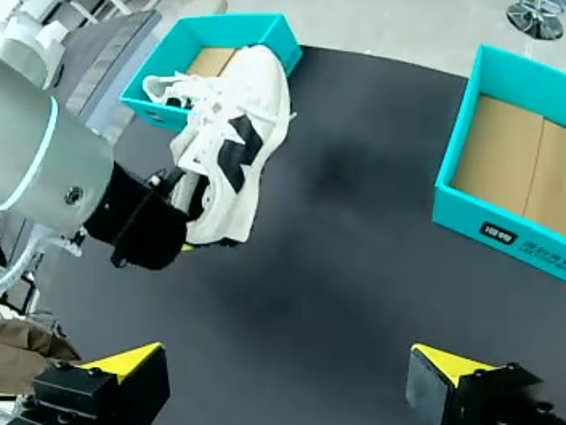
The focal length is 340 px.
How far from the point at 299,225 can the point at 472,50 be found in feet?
5.252

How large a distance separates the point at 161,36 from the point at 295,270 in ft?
9.376

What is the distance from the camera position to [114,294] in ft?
2.445

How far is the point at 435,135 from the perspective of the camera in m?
0.577

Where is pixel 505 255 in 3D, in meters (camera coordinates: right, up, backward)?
(0.364, -0.067, -0.462)

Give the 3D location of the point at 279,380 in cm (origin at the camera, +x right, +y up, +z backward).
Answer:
(-0.7, -29.1, -53.3)

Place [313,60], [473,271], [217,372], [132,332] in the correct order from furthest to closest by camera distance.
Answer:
[313,60] → [132,332] → [217,372] → [473,271]

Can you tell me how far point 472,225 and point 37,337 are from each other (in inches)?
70.24

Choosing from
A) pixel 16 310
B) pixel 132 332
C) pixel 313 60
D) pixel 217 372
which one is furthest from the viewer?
pixel 16 310

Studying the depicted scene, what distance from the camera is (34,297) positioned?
1653mm

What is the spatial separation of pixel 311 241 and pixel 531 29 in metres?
1.951

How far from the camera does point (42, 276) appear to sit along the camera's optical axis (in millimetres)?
912

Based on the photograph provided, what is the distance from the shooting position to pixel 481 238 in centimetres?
47.0

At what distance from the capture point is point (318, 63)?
2.439 feet

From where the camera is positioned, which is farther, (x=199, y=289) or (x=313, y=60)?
(x=313, y=60)

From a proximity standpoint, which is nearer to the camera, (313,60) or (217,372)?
(217,372)

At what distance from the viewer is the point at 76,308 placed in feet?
2.592

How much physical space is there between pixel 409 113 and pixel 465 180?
178 millimetres

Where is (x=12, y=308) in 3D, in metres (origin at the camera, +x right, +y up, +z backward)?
(-1.714, -0.578, -1.550)

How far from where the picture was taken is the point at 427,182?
555 millimetres

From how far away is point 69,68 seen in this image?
4.731 feet

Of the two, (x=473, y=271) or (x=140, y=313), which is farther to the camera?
(x=140, y=313)

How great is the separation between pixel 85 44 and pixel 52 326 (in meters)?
1.746
